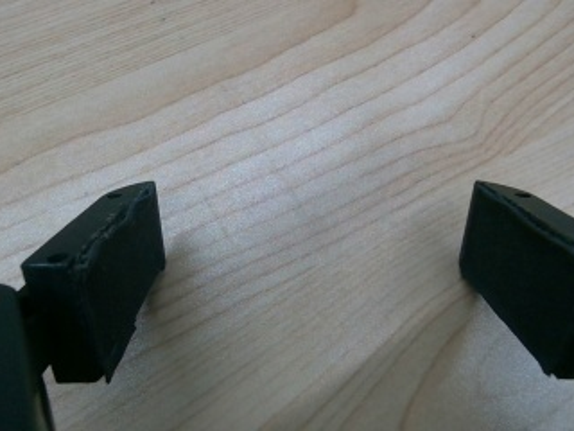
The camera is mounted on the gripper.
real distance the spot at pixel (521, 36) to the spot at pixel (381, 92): 2.3 inches
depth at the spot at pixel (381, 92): 5.0 inches
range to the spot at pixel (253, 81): 5.1 inches
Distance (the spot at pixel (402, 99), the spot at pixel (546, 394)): 3.6 inches
